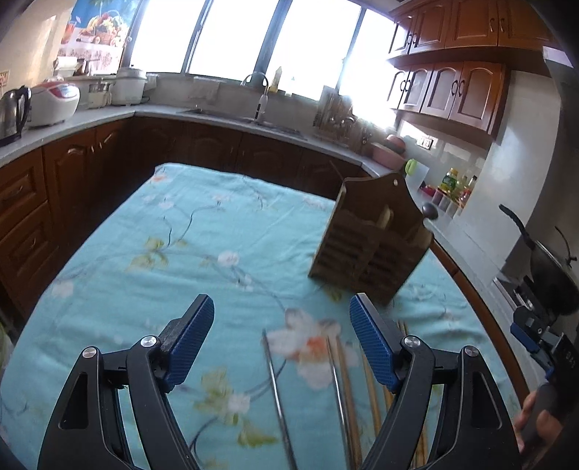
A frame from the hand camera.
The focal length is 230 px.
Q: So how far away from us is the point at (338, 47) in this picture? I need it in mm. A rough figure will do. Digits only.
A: 1425
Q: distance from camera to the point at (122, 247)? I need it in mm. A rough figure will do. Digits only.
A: 252
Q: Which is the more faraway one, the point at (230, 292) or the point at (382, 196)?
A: point at (382, 196)
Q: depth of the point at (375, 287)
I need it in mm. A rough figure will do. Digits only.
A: 321
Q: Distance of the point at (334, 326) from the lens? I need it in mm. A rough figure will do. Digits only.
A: 269
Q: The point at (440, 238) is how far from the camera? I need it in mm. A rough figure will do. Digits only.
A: 607
